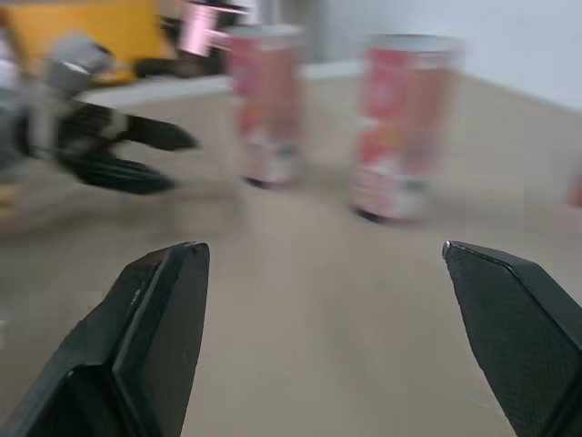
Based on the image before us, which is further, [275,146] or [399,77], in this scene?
[275,146]

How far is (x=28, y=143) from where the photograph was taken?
285mm

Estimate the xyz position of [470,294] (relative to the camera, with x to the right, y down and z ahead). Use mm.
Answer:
(45, 19, 89)

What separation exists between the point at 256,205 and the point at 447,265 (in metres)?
0.27

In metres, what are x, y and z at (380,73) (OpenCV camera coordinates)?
(0.066, -0.109, 0.262)

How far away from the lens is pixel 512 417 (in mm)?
71

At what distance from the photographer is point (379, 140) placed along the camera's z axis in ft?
0.95

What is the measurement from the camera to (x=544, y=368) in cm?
6.2

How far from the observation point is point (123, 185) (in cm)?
29.7

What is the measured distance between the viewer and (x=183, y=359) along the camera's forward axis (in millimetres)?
73

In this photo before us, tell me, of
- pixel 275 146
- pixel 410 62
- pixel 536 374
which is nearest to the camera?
pixel 536 374

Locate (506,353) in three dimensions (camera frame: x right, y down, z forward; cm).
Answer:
(4.5, 2.8, 7.3)

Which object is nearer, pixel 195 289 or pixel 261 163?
pixel 195 289

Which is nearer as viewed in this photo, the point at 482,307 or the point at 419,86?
the point at 482,307

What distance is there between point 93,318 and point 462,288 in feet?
0.28

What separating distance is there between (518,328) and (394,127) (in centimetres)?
23.5

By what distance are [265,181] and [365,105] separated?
0.15 m

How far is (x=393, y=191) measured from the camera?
317 mm

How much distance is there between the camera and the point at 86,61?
270mm

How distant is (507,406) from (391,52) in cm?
24.1

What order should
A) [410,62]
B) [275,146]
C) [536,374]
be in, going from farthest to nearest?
[275,146] → [410,62] → [536,374]

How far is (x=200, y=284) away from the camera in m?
0.09

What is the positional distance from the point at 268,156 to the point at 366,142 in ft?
0.37
